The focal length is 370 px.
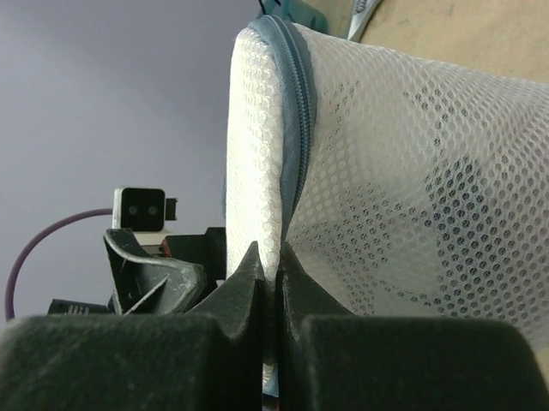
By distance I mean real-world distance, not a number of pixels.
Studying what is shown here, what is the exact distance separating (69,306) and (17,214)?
1.429 feet

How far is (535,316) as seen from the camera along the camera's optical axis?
14.8cm

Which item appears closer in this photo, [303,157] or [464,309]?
[303,157]

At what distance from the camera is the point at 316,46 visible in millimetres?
133

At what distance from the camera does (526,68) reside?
24.0 cm

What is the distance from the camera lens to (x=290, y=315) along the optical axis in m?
0.075

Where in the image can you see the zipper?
[304, 112]

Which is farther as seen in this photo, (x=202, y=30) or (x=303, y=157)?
(x=202, y=30)

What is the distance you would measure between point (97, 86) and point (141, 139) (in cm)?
12.2

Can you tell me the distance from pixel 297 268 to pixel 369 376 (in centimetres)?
8.0

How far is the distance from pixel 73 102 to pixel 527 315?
2.472ft

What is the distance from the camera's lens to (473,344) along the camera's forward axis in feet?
0.106

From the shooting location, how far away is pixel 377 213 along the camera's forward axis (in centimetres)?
14.1

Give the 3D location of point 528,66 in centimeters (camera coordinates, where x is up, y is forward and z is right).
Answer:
(9.0, 23.8, 16.4)

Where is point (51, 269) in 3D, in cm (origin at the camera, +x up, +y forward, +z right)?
(-11.7, 67.4, -40.8)

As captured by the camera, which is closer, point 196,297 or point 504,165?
point 504,165

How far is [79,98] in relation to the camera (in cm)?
68.8

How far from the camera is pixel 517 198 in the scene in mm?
140
